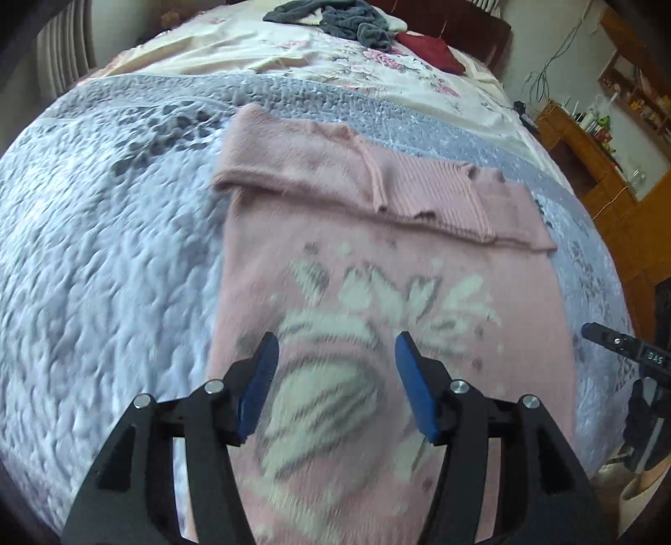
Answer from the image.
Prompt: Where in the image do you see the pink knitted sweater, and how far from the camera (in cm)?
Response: [377, 260], 23.2 centimetres

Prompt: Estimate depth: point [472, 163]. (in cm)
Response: From where the picture was taken, point [472, 163] is about 38.4 centimetres away.

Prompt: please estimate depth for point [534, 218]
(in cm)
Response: Point [534, 218] lies at roughly 34.3 centimetres from the camera.

